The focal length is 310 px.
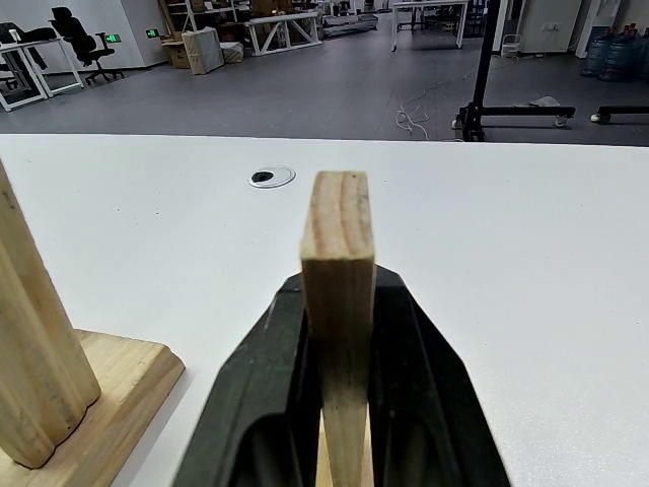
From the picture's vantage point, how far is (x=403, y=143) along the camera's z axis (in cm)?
36.5

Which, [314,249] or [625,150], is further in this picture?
[625,150]

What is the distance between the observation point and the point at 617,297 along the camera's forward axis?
193 millimetres

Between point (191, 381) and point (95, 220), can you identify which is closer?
point (191, 381)

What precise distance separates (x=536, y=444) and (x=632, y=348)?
3.37 inches

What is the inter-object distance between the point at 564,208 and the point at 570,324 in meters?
0.12

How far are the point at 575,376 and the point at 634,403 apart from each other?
0.03 m

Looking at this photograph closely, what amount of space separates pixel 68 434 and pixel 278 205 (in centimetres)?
21.7

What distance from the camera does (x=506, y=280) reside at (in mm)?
210

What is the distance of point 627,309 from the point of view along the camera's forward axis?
0.611 ft

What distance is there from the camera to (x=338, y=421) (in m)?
0.09

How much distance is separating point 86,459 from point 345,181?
16.2cm

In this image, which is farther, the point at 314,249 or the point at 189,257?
the point at 189,257

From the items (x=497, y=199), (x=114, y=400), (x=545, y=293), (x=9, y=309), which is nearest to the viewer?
(x=9, y=309)

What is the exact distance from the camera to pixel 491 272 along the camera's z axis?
216mm

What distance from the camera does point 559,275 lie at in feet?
0.69

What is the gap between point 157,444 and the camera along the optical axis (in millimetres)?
149

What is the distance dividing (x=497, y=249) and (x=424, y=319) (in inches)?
7.66

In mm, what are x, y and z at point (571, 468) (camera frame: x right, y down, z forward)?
(104, 92, 133)

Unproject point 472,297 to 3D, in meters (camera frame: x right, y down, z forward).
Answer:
(0.090, 0.026, 0.201)

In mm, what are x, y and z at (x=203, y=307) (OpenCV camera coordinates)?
(-90, 34, 212)

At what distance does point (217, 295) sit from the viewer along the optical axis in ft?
0.72

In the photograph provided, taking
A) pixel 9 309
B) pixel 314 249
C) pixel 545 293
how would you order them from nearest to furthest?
pixel 314 249
pixel 9 309
pixel 545 293
